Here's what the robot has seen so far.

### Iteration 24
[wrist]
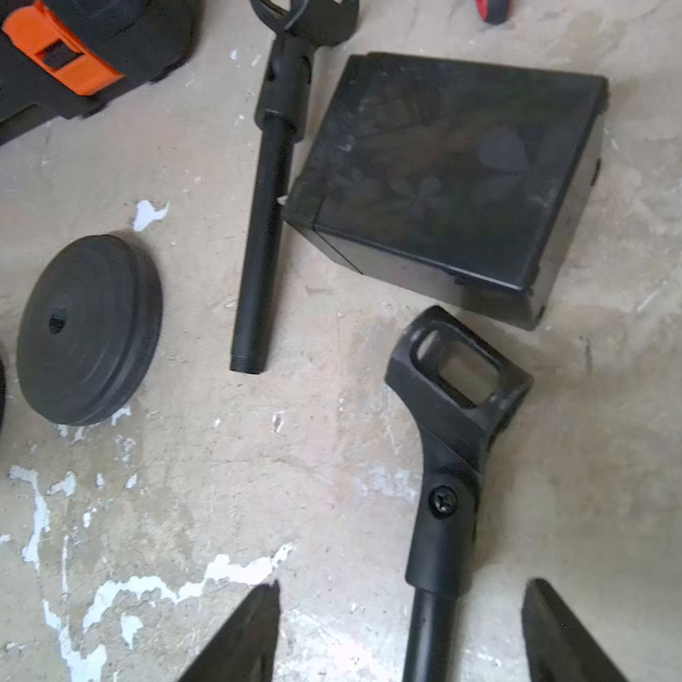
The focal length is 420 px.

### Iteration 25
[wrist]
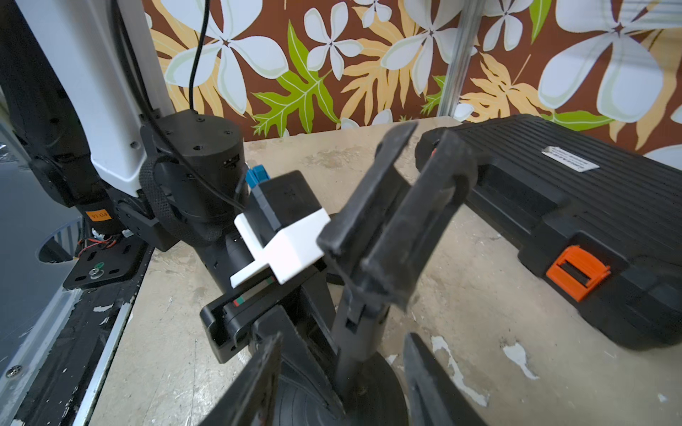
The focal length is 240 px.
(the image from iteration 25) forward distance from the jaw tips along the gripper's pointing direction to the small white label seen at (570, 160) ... 28.8 centimeters.
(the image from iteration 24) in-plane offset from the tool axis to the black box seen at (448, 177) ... Right: 1.6 centimeters and up: 7.9 centimeters.
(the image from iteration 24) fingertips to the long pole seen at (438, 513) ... 5.4 centimeters.
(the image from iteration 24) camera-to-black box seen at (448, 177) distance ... 14.1 centimeters.
